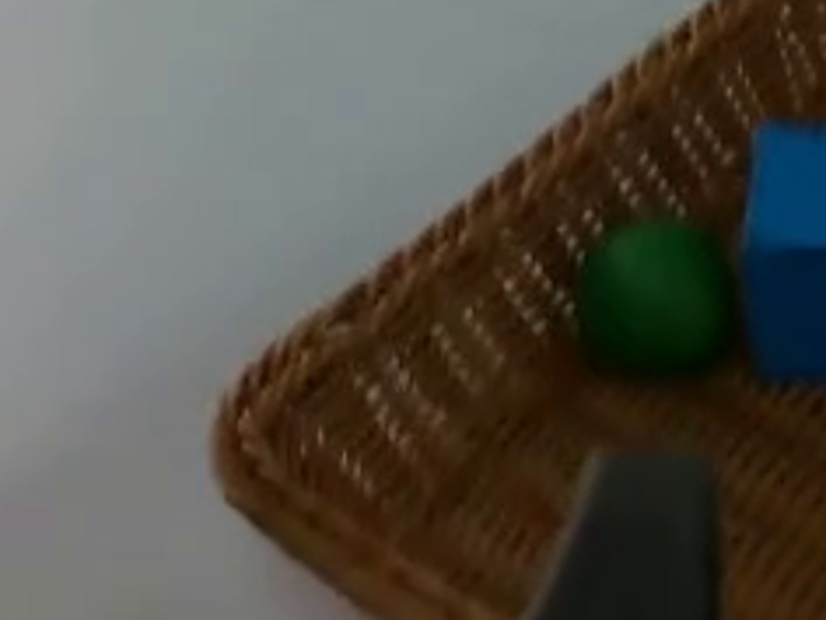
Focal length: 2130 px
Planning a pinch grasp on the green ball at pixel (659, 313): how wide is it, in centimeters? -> 4.1 centimeters
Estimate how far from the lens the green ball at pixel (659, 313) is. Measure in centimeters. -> 56.1 centimeters
